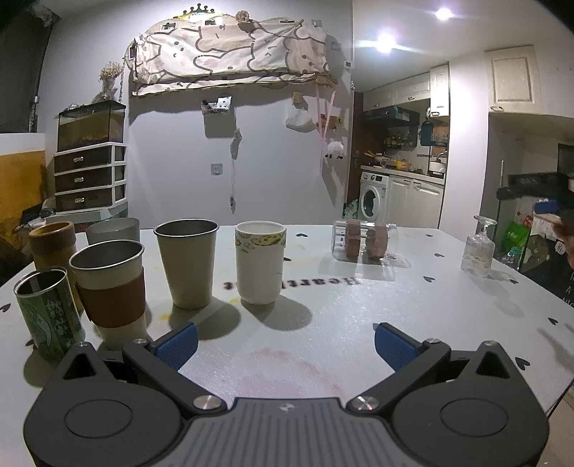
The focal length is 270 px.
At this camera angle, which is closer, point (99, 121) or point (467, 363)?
point (467, 363)

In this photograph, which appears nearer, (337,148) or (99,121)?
(99,121)

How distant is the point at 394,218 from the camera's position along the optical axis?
2.548m

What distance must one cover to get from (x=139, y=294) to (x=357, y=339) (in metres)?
0.235

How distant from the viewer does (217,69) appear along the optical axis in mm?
940

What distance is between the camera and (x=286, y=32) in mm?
929

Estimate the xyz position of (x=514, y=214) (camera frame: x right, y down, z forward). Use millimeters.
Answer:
(1757, -364, 1488)

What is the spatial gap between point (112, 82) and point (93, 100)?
166 mm

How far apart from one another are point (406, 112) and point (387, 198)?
106.0 cm

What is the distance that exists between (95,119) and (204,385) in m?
1.179

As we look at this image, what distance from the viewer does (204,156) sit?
44.38 inches

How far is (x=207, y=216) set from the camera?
1237 millimetres

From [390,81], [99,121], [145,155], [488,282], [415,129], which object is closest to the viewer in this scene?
[488,282]

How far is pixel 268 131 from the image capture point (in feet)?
3.727

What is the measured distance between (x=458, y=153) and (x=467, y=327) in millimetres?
1882

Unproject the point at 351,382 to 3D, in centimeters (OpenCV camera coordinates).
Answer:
(5.9, 11.0, 22.3)

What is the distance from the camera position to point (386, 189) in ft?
8.629

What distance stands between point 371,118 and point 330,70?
2176mm

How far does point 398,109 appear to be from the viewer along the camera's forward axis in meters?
2.413

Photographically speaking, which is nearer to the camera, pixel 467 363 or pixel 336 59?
pixel 467 363

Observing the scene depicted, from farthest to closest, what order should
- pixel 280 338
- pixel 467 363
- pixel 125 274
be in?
pixel 280 338, pixel 125 274, pixel 467 363

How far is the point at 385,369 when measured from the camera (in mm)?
237

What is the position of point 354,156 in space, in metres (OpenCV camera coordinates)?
(0.895, -1.384, 3.257)
